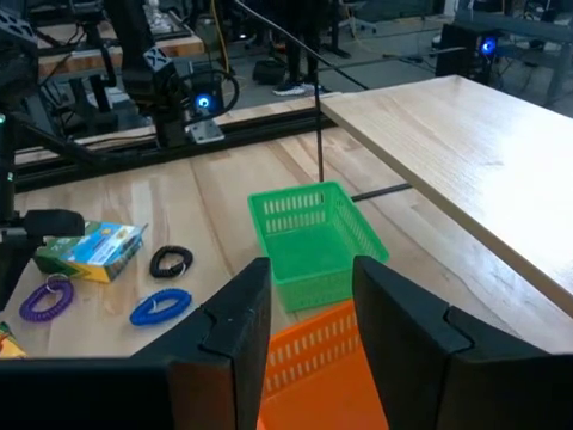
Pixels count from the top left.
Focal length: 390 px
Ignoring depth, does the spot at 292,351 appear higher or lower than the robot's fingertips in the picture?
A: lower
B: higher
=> A
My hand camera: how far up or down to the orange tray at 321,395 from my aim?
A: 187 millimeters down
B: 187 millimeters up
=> A
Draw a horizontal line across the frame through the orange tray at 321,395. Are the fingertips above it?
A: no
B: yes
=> B
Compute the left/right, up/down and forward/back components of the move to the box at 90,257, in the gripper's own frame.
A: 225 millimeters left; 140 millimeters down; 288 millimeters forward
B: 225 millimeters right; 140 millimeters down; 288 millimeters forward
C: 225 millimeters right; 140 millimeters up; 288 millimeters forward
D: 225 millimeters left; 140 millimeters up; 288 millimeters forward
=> A
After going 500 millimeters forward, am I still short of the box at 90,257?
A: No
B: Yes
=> A
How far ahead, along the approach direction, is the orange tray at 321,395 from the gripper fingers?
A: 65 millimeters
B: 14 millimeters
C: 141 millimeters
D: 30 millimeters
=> C
